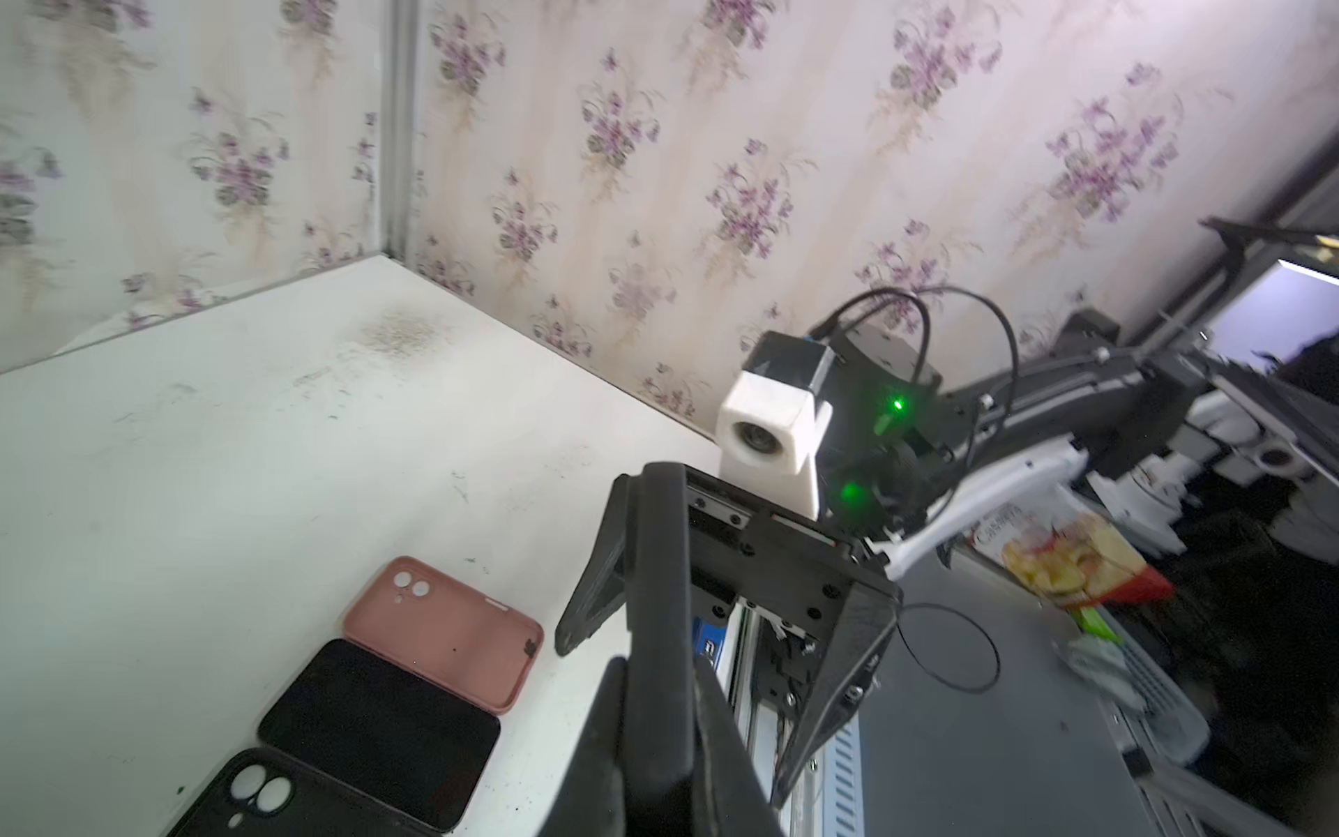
**Length of the pink case at (443, 632) (longest side)? Round it. Write numbers in words.**
fifteen centimetres

**How far from the pink case at (443, 632) is the black case at (268, 797)? Round it. Write numbers in words.**
thirteen centimetres

**Please report the distance between the lens and the black phone. Round it. Write numbers in words.**
thirty-four centimetres

